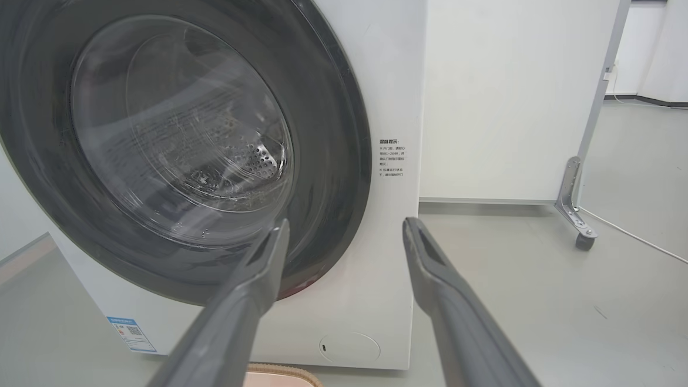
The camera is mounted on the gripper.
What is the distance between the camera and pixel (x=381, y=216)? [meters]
0.409 m.
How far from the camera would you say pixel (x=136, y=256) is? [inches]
18.5 in.
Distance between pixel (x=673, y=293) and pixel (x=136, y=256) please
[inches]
48.7 in.
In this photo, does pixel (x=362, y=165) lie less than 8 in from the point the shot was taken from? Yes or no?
No.
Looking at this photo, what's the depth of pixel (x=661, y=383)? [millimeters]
479 mm.
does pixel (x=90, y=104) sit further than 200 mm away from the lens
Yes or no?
Yes.
